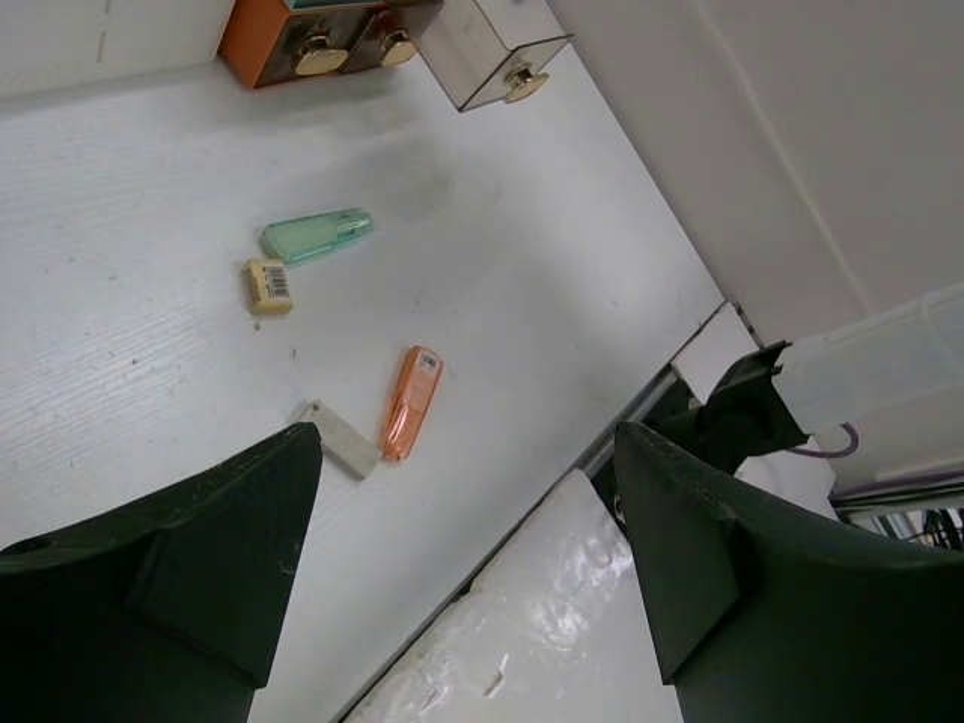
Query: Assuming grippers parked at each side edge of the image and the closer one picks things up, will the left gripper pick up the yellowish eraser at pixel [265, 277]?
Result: yes
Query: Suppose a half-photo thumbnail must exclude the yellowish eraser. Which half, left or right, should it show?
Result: right
